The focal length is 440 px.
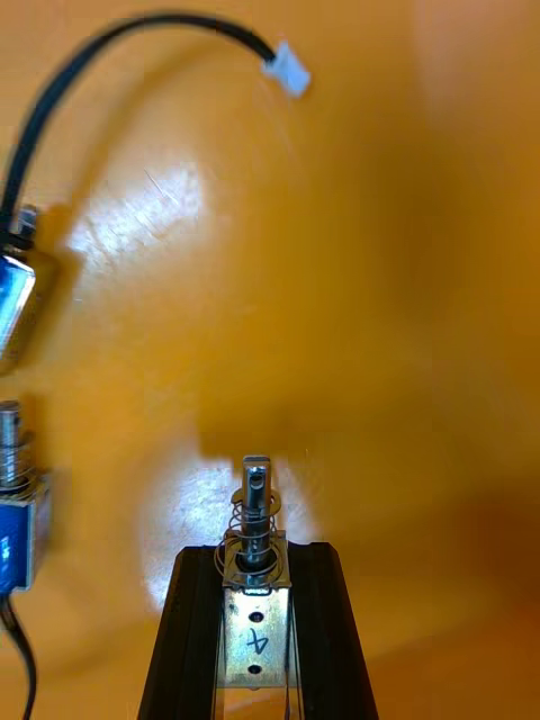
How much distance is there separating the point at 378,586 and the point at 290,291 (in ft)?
0.321

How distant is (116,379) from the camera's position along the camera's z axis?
0.109 meters

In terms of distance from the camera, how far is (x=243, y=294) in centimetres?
10.4

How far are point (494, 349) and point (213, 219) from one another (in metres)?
0.077

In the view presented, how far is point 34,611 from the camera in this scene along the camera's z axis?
5.23 inches

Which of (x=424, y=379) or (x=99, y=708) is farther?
(x=99, y=708)

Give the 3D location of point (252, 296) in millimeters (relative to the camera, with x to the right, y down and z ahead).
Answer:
(-2, -12, 104)

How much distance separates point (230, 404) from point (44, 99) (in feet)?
0.251

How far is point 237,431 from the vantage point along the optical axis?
0.116 metres

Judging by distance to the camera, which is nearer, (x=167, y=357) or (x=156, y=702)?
(x=156, y=702)

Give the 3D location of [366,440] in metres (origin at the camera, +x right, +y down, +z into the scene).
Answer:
(0.029, 0.025, 0.119)

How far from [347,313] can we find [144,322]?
0.159 ft

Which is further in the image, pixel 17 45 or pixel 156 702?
pixel 17 45

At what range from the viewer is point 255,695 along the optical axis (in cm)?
15.0

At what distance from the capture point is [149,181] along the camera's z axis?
9.5 cm

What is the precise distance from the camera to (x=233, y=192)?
0.096 meters

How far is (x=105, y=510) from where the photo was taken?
12.2 cm
